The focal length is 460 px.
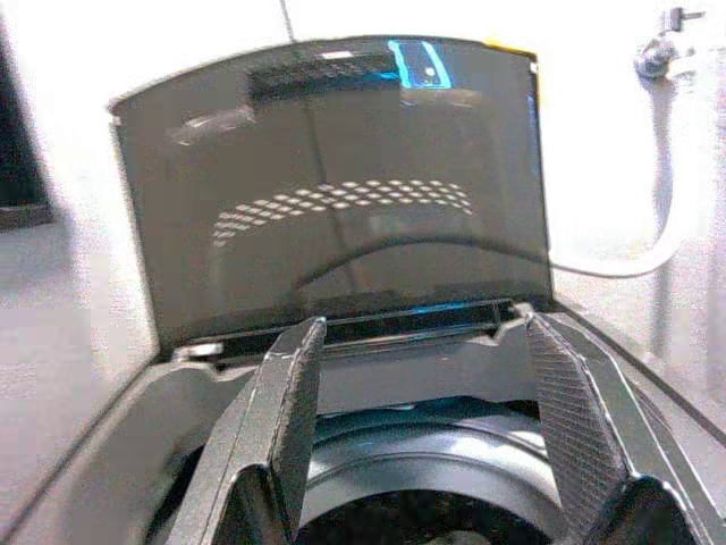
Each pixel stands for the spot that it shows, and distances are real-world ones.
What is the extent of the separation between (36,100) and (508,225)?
0.562 m

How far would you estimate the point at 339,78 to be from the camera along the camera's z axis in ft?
1.326

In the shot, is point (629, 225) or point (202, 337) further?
point (629, 225)

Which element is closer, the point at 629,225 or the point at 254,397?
the point at 254,397

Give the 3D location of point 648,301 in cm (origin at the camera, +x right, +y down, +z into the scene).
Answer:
(40.7, 4.3, 66.0)

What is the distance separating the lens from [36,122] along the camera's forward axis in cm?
55.1

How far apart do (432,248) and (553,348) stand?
0.358 m

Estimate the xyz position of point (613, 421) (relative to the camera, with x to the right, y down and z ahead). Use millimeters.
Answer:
(39, 24, 72)

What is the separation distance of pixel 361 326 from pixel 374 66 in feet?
0.791

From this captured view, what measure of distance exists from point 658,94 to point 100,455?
744 millimetres

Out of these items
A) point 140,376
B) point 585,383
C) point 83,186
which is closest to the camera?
point 585,383

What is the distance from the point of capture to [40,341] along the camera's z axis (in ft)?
1.705

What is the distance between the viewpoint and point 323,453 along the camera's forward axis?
0.478 meters

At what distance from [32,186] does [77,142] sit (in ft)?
0.254

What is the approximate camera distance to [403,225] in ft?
1.449

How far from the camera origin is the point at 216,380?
40.4cm

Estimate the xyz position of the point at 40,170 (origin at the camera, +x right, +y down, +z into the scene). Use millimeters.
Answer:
(-374, -116, 526)

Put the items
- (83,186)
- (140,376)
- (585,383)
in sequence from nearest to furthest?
(585,383), (140,376), (83,186)

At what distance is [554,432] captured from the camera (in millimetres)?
93

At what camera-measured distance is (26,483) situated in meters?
0.283

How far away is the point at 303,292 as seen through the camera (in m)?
0.450

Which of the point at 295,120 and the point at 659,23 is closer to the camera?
the point at 295,120
